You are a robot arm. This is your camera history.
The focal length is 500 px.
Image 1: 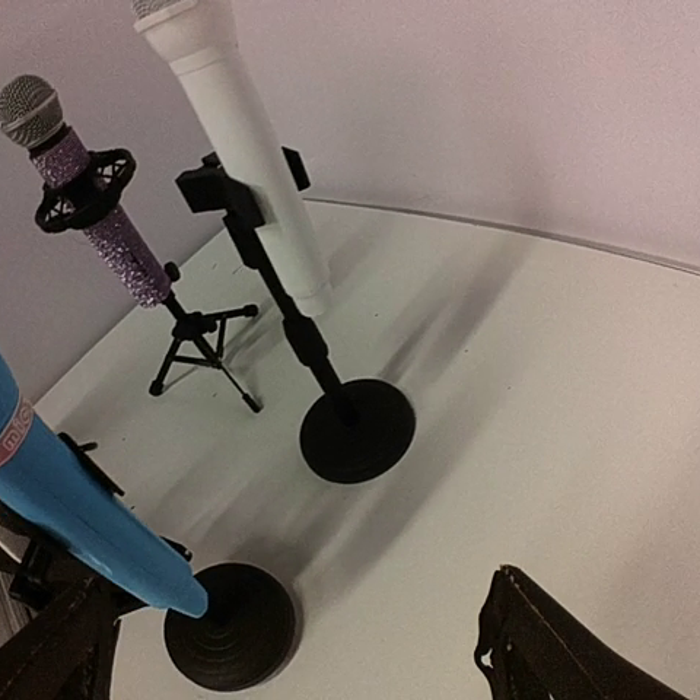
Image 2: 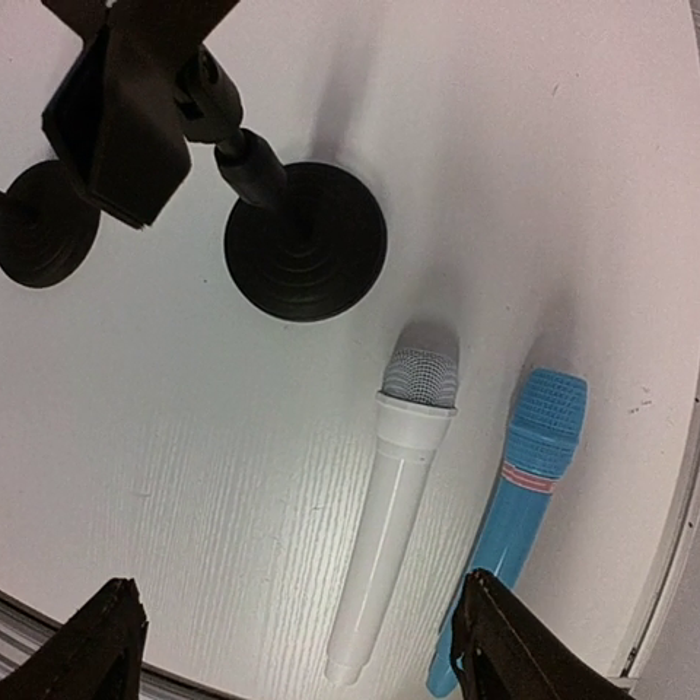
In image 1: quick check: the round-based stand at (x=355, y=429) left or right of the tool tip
With the gripper as reference, the round-based stand at (x=355, y=429) sits to the right.
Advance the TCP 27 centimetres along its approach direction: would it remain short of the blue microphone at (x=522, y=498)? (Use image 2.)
nope
